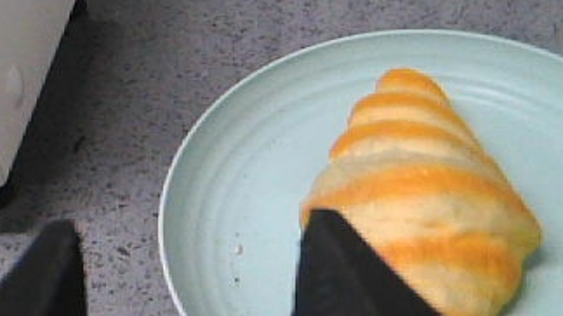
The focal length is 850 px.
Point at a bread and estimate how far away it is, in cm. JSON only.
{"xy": [414, 179], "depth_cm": 29.7}
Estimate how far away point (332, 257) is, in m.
0.097
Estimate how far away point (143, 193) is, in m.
0.385
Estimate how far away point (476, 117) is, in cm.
37.7
